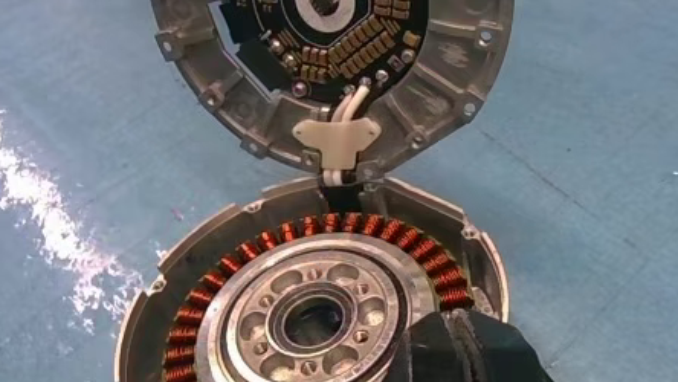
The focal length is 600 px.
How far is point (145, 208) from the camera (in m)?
0.24
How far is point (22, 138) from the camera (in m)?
0.29
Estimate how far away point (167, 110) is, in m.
0.28
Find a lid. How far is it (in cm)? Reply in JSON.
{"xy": [356, 11], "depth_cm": 15.4}
